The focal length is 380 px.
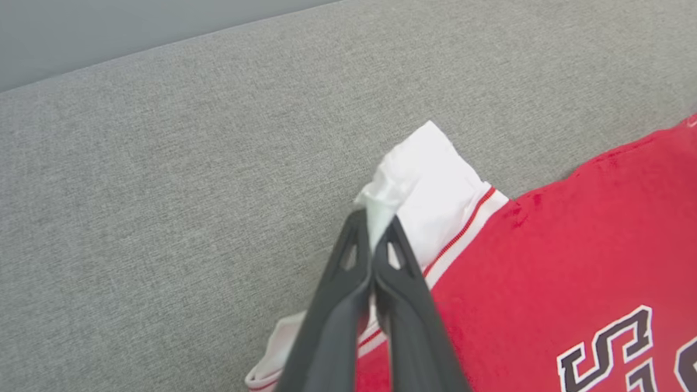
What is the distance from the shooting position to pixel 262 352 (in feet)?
0.605

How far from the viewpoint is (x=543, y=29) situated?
0.321 meters

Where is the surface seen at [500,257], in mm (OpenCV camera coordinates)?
(88, 35, 217)

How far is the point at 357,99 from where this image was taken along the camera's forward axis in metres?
0.260

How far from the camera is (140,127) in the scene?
0.769 ft

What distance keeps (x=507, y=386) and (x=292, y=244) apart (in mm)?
134

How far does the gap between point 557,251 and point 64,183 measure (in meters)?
0.287

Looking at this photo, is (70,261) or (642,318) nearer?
(70,261)

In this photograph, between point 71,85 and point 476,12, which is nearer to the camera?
point 71,85

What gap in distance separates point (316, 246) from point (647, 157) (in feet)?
0.804

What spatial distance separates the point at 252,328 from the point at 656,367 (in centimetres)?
22.6

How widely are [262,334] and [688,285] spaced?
262 millimetres

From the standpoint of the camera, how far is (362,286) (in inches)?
3.06

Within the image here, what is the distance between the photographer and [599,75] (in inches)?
11.85

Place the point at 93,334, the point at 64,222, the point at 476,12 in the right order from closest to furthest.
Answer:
the point at 93,334, the point at 64,222, the point at 476,12

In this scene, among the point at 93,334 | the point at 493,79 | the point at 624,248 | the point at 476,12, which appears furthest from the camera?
the point at 476,12

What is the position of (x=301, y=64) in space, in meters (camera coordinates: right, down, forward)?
(-0.033, -0.095, 0.273)

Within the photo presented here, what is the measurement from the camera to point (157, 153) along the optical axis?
22.6 centimetres

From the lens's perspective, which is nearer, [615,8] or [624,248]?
[624,248]

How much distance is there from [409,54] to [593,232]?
179 mm

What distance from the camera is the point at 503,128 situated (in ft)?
0.858

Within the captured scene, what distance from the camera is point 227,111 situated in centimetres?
24.5

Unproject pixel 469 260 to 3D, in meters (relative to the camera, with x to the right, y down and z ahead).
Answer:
(0.069, 0.037, 0.214)
